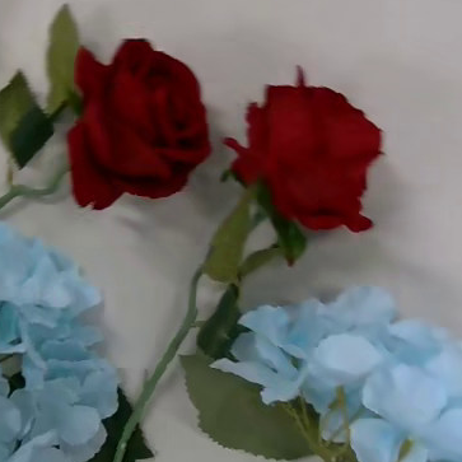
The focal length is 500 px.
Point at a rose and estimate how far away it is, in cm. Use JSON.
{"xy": [145, 121], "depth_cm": 24.9}
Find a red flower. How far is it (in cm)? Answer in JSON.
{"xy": [312, 157], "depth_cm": 23.1}
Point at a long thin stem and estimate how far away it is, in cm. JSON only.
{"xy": [191, 309], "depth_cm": 31.7}
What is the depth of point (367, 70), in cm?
27.8
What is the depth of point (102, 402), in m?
0.33
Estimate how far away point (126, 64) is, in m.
0.25
